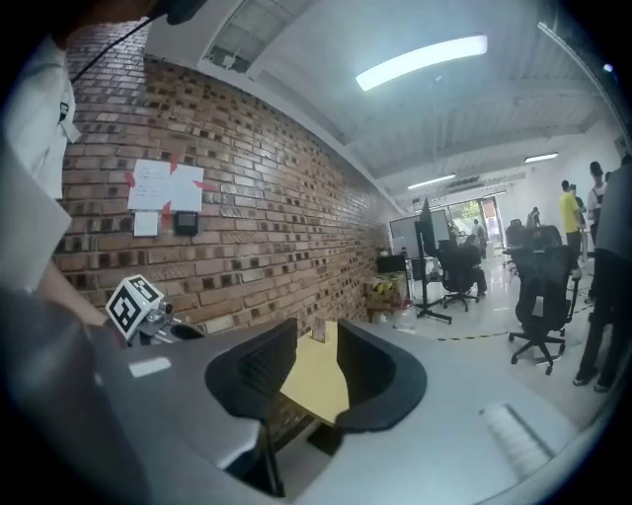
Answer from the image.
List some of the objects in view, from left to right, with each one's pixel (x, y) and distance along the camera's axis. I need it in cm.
small brown box: [319, 333], 78.4 cm
cardboard box: [387, 290], 148.5 cm
whiteboard: [403, 233], 295.7 cm
black monitor: [424, 226], 175.7 cm
black monitor stand: [425, 307], 191.0 cm
whiteboard: [439, 223], 245.8 cm

